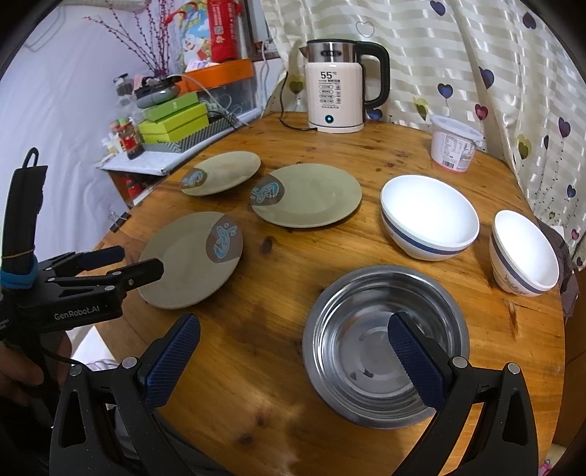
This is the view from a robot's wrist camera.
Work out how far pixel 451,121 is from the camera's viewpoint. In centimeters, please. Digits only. 31.9
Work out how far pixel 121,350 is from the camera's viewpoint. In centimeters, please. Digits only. 18.0
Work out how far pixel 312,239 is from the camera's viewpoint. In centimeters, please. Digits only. 25.9
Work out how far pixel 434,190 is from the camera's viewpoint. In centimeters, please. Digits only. 21.6
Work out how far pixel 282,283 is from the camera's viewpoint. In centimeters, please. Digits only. 22.4
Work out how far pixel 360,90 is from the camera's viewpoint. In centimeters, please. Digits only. 41.0
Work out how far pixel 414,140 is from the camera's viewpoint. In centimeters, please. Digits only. 44.5
